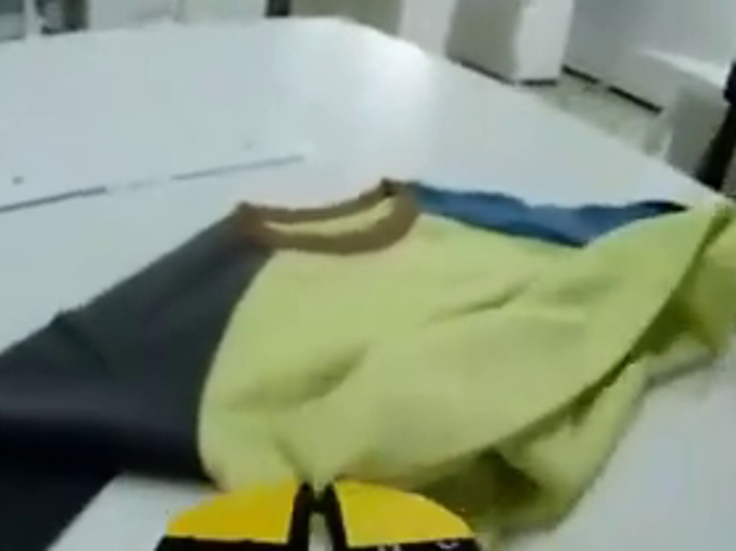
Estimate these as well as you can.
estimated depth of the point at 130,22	195.7cm
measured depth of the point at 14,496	16.9cm
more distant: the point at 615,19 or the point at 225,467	The point at 615,19
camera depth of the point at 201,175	40.7cm
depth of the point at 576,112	382.3cm
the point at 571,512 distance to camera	21.1cm
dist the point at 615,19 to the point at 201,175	499.3cm
